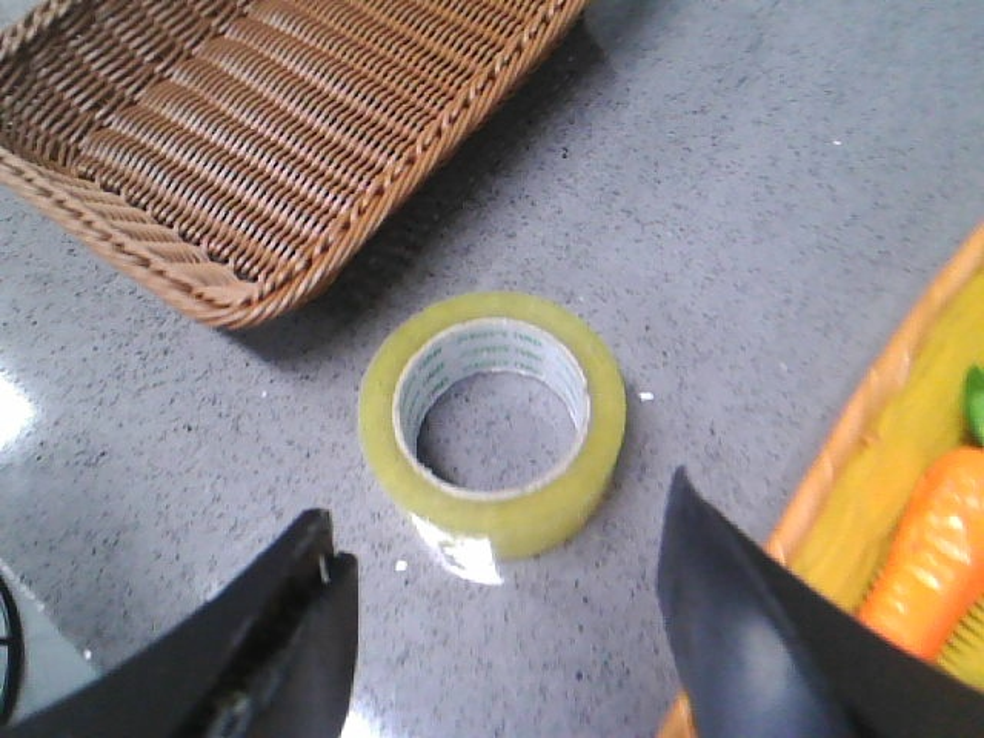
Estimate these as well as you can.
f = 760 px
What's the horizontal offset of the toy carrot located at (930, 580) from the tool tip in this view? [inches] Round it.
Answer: 6 in right, roughly.
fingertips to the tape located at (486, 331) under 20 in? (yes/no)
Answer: Yes
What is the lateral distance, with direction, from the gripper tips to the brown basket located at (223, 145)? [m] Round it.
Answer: That's 0.15 m left.
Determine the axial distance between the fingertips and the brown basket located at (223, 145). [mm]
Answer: Around 345 mm to go.
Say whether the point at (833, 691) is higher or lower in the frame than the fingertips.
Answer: The point at (833, 691) is lower in the frame.
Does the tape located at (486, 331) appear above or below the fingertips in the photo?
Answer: The tape located at (486, 331) appears above the fingertips in the photo.
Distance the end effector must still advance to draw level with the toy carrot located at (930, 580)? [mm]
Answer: Close to 135 mm.
